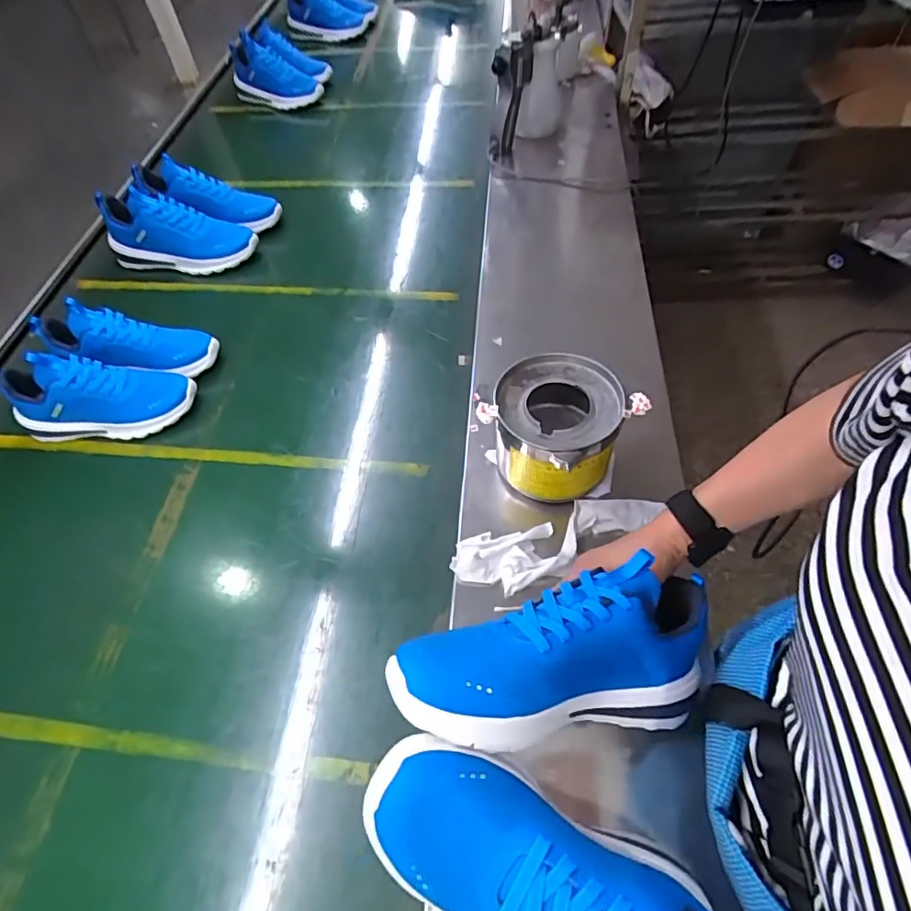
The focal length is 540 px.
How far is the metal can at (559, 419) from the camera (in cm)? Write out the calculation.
Opposite edges: (559, 353), (559, 503)
Real size parallel to the image plane ≈ 17.7 cm
Apparent size = 503 - 353 = 150 px
Distance = focal length * real size / apparent size = 540 * 17.7 / 150 = 63.7 cm
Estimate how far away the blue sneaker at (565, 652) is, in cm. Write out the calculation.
Opposite edges: (397, 710), (707, 595)
Real size parallel to the image plane ≈ 24.6 cm
Apparent size = sqrt((707 - 397)^2 + (710 - 595)^2) = 331 px
Distance = focal length * real size / apparent size = 540 * 24.6 / 331 = 40.1 cm
